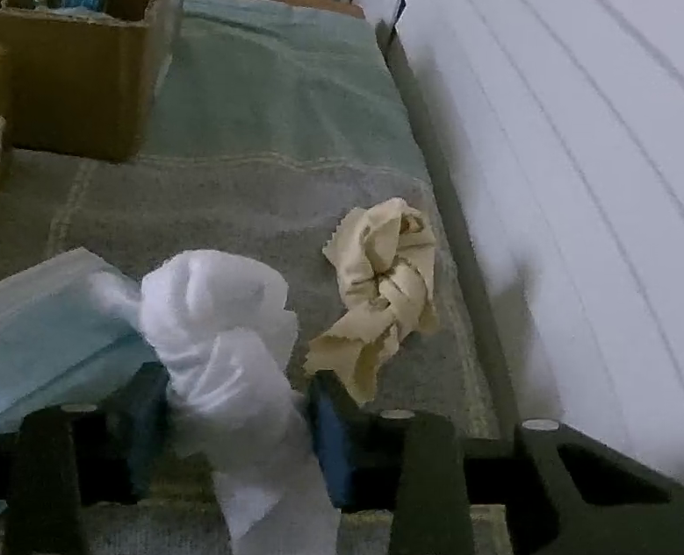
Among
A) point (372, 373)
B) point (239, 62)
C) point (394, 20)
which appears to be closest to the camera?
point (372, 373)

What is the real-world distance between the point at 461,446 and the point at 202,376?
60mm

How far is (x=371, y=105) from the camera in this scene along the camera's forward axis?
1.099 ft

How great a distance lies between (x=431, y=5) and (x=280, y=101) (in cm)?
14.3

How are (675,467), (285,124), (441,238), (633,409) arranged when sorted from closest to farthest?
(675,467)
(633,409)
(441,238)
(285,124)

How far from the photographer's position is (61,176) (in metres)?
0.239

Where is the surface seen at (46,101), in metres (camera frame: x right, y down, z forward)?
(-0.113, -0.068, 0.229)

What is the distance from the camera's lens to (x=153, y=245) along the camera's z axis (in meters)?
0.219

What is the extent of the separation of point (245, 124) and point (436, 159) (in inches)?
4.35

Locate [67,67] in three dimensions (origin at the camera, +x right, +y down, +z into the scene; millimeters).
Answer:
(-101, -78, 219)

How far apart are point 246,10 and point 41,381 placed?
31.2 cm

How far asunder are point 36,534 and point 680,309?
5.97 inches

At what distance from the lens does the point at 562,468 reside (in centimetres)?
8.3

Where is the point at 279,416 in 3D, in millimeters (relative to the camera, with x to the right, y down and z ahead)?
(-12, 28, 132)

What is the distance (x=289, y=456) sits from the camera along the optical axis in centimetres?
13.4

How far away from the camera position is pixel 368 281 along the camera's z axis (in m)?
0.205

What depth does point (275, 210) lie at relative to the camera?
25.0cm

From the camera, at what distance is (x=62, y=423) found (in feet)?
0.292

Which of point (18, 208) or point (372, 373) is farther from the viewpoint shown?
point (18, 208)

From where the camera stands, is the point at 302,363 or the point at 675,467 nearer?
the point at 675,467

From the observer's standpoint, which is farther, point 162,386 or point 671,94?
point 671,94

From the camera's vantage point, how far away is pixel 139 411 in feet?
0.347

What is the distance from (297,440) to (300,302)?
8.7 cm
